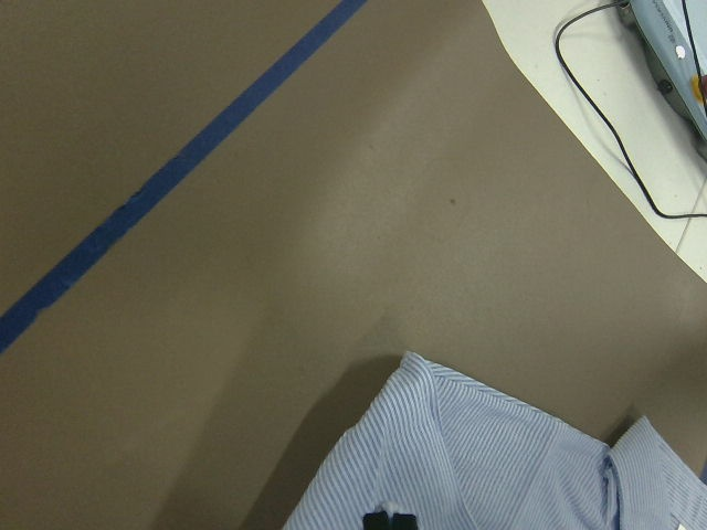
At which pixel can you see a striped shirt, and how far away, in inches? (476,464), 10.8 inches
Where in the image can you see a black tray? I can't tell, because I don't see any black tray.
